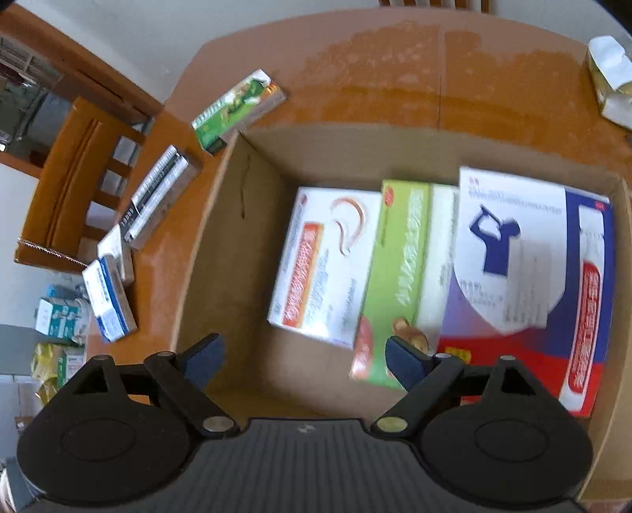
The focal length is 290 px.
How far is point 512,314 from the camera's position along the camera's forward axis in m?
0.131

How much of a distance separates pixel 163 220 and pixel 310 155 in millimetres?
262

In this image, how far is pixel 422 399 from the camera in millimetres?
65

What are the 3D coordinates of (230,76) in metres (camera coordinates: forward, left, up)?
(0.396, 0.122, 0.318)

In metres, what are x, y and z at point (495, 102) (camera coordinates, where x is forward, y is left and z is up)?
(0.232, -0.210, 0.184)

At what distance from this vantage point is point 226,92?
38.9 cm

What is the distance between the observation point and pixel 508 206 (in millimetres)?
140

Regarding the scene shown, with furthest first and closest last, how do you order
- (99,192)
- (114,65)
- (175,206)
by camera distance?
1. (114,65)
2. (99,192)
3. (175,206)

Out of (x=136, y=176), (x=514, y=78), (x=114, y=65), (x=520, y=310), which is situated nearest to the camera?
(x=520, y=310)

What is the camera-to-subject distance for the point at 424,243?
19.1cm

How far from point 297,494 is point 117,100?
7.961 ft

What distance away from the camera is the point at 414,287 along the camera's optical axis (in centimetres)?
18.8

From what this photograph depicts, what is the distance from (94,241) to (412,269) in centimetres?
68.7

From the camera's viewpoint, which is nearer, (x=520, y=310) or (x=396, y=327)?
(x=520, y=310)

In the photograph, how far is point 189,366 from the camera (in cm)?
9.1

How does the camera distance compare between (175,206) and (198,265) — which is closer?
(198,265)

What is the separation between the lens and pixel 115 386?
0.207 feet

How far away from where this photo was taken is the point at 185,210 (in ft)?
1.196

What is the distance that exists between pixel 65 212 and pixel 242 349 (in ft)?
1.813

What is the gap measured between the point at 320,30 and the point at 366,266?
1.277 feet

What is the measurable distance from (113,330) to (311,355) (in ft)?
0.966

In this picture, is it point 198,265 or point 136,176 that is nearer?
point 198,265

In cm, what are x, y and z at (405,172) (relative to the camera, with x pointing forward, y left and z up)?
(19.9, -7.4, 7.2)
